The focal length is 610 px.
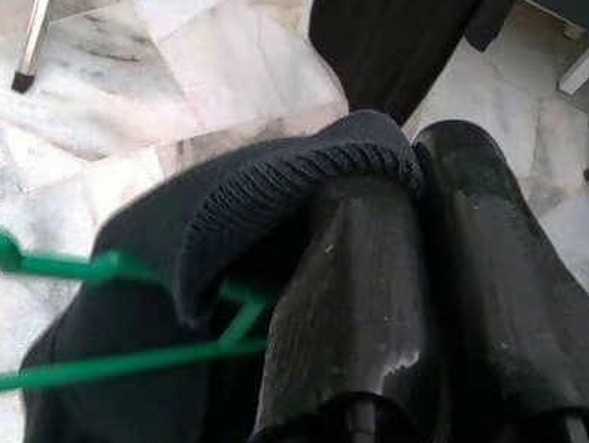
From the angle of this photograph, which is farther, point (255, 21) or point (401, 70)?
point (255, 21)

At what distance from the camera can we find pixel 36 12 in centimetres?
99.3

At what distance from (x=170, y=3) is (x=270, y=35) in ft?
0.704

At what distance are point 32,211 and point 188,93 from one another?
0.359 m

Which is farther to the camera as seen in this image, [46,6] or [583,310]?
[46,6]

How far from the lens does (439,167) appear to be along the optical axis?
8.2 cm

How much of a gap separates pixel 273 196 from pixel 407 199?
1.7 cm

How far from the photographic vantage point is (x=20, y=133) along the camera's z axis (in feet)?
3.293

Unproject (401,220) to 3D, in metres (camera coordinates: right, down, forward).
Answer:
(0.013, 0.000, 0.070)

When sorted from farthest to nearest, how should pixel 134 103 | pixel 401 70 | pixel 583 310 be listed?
pixel 134 103 → pixel 401 70 → pixel 583 310

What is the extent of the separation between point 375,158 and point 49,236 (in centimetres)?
93.4

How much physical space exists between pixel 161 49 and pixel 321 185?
117.4 cm

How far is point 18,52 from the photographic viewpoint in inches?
42.50

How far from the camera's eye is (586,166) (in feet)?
4.424

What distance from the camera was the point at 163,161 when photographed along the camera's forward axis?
1046mm

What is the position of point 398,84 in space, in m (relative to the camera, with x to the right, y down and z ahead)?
(0.165, -0.216, 0.935)

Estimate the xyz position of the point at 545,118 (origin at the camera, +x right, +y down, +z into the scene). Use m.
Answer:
(0.597, -0.245, 1.397)

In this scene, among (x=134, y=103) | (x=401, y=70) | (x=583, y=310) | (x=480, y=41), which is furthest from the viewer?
(x=134, y=103)

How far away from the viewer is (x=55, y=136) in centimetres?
101.7

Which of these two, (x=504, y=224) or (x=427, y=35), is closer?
(x=504, y=224)

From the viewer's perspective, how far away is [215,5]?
128.6cm

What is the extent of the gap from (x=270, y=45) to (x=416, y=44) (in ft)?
1.576

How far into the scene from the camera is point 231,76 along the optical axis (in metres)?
1.190
